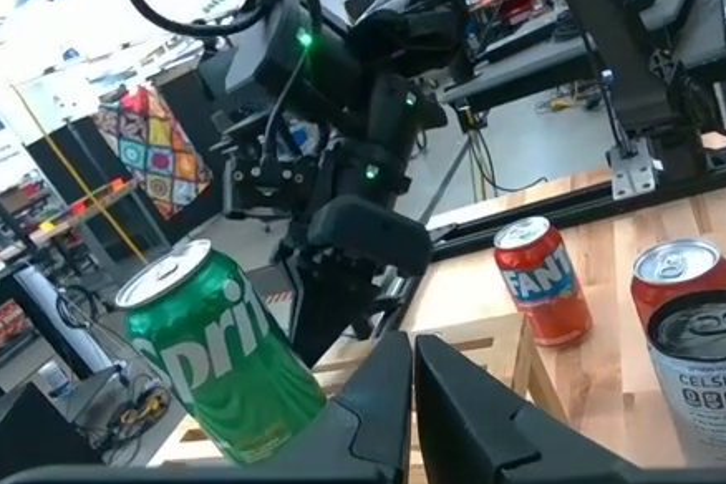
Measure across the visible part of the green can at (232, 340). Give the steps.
Actual size ≈ 3.4 cm
Endpoints: (173, 390), (267, 312)
Apparent size = √((267 − 173)² + (390 − 312)²) = 122 px
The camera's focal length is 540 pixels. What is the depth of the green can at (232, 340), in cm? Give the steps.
Distance = focal length × actual size ÷ apparent size = 540 × 3.4 ÷ 122 = 15.0 cm
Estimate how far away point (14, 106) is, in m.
4.92
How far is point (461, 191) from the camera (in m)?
3.49
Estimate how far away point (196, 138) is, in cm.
580.4
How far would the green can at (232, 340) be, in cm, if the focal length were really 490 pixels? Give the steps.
Distance = focal length × actual size ÷ apparent size = 490 × 3.4 ÷ 122 = 13.7 cm
